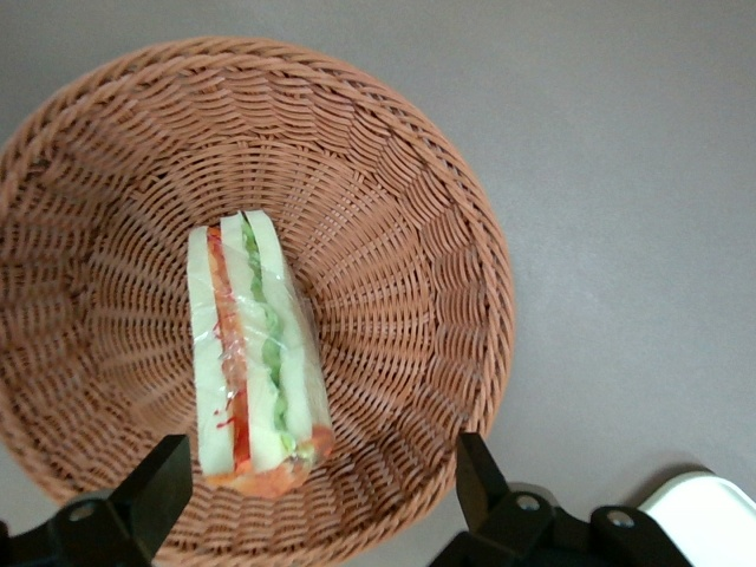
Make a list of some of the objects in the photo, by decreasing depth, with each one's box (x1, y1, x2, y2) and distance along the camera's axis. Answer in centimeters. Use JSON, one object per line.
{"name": "white plastic object", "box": [639, 472, 756, 567], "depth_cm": 32.2}
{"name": "brown wicker basket", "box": [0, 38, 513, 567], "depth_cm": 28.0}
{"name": "wrapped sandwich", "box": [188, 210, 334, 498], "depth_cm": 18.0}

